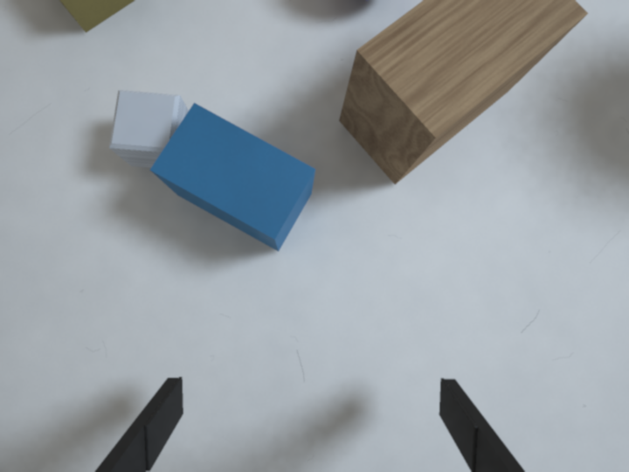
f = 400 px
can u tell if the cube at (144,125) is left or right of gripper
Answer: left
Relative to the claw's center line in the wrist camera, how far up or down is the block at (445,72), in metres? Round it. Count down as positive.
Answer: -0.11
Looking down from my wrist, is the block at (235,176) off to my left? Answer yes or no.
Answer: Yes.
how far to strafe and how far to raise or lower to aim at the spot at pixel (476,260)
(in metres) Round it. Positive means right and down.
Answer: [0.07, -0.04]
I'd like the distance from the camera to the spot at pixel (476,260). (in metres) Round it.
Answer: 0.18
Find the depth of the block at (235,176). (in metres) Round it.
Answer: 0.14
From the fingertips, how far forward (along the gripper axis) is the spot at pixel (403,368), in metres? Round it.
Answer: 0.03
